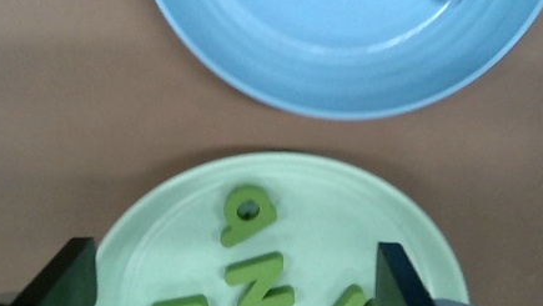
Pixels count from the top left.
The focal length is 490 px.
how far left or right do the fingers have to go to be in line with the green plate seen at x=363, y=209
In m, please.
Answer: right 0.057
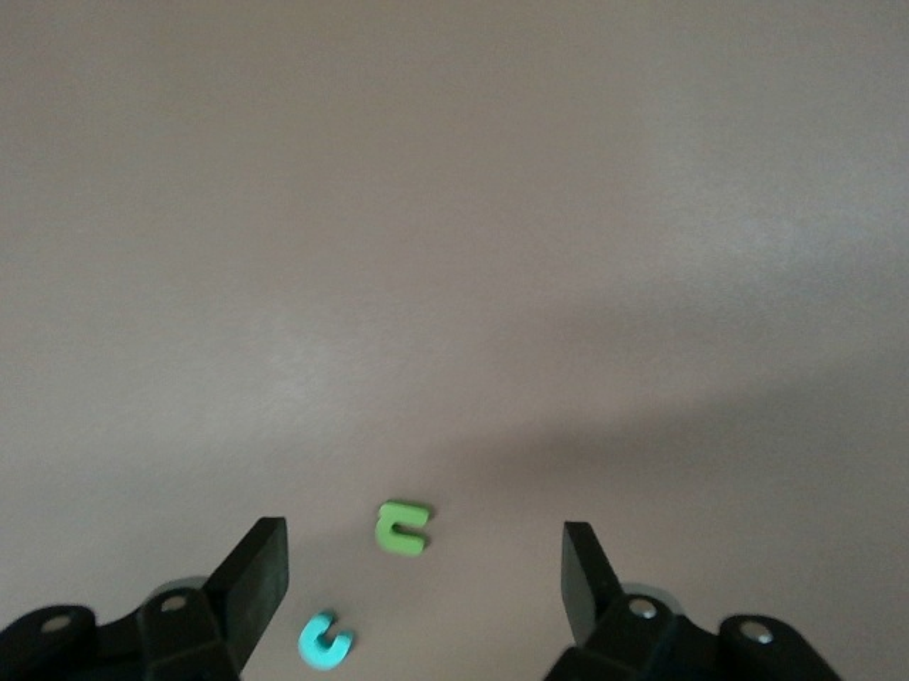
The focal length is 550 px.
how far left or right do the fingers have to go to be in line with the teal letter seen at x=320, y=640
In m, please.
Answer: left 0.061
